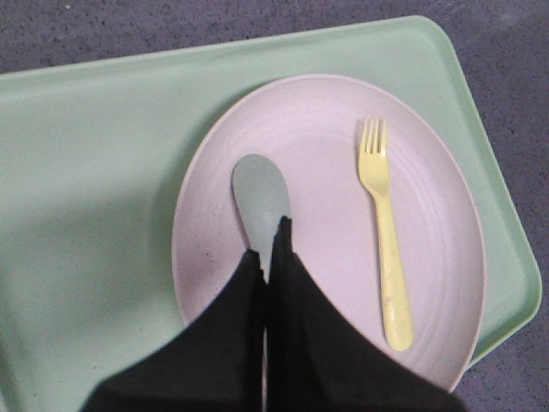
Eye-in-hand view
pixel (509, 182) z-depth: 386 millimetres
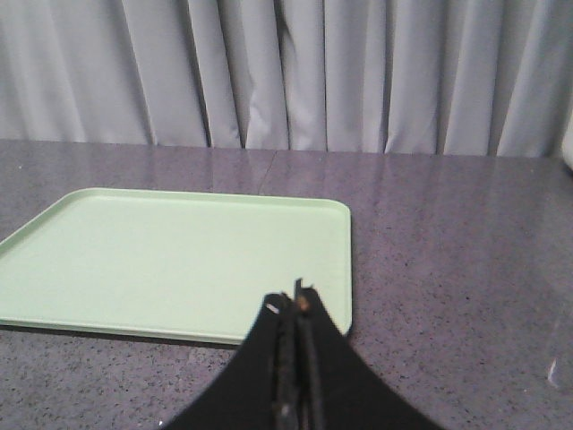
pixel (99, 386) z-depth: 324 millimetres
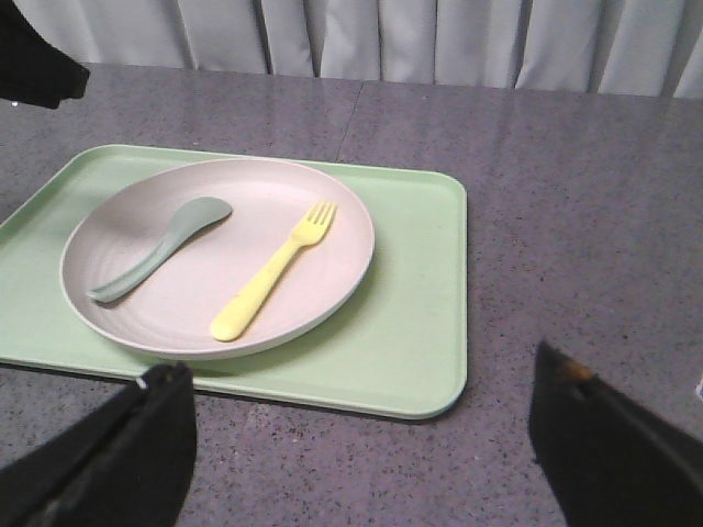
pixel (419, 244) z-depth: 443 millimetres
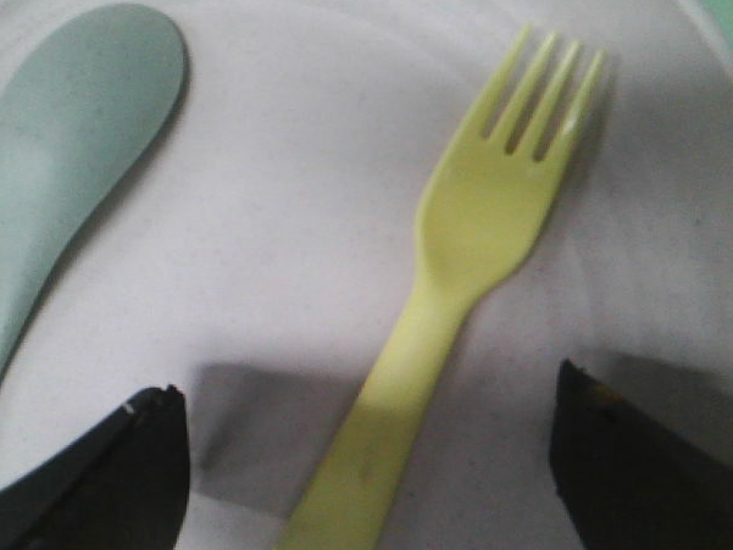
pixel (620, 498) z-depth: 89 millimetres
